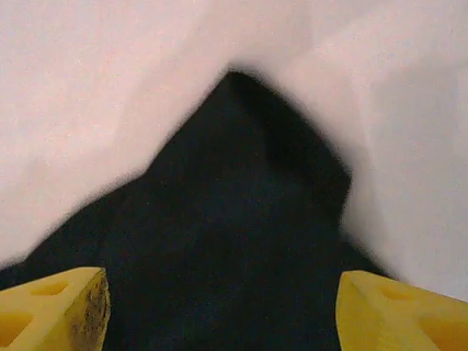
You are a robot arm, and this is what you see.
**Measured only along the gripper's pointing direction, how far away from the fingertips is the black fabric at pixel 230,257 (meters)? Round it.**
0.07

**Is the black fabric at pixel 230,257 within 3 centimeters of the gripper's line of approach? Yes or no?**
no

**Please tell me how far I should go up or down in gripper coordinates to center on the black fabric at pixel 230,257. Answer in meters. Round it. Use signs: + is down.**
0.05

